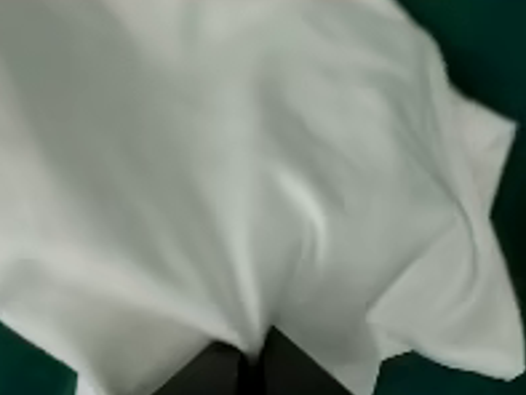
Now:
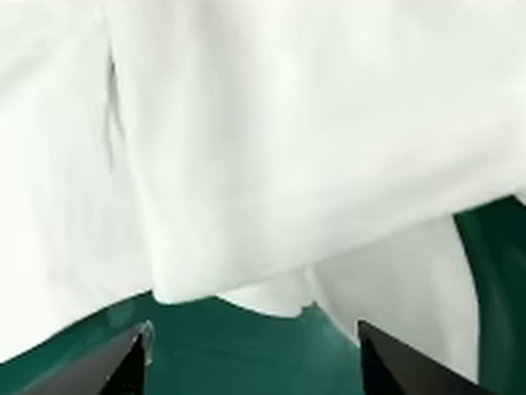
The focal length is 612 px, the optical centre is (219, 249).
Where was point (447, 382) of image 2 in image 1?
on the gripper
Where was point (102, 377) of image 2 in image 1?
on the gripper
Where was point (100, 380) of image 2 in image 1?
on the gripper
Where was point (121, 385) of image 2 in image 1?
on the gripper
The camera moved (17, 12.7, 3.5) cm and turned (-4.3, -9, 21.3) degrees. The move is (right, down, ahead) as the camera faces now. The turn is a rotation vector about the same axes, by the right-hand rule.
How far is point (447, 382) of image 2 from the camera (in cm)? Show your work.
Same point in image 1: it moves with the camera, so can't triangulate
Depth by eye: about 12.8 cm
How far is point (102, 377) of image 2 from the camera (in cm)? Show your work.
Same point in image 1: it moves with the camera, so can't triangulate
Depth by eye: about 12.8 cm
